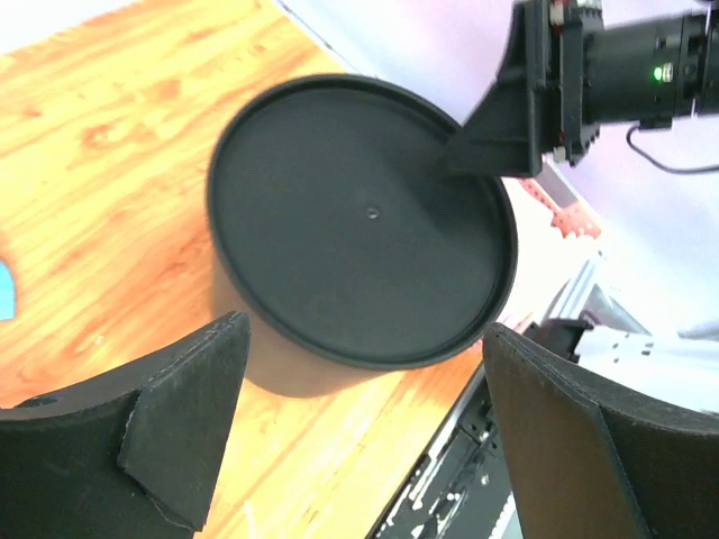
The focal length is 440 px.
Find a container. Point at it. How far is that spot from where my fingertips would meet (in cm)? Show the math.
Where the fingertips would meet: at (364, 328), depth ≈ 14.9 cm
Container: at (360, 219), depth ≈ 32.3 cm
Ahead = object depth − fingertip depth = 32.3 − 14.9 = 17.4 cm
Right of the fingertips ≈ -0.4 cm
Down from the fingertips ≈ -5.8 cm
Distance = √(ahead² + right² + down²) = √(17.4² + (-0.4)² + (-5.8)²) = 18.3 cm
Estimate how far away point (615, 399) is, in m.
0.08
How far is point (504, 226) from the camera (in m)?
0.35
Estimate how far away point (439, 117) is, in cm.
36.5
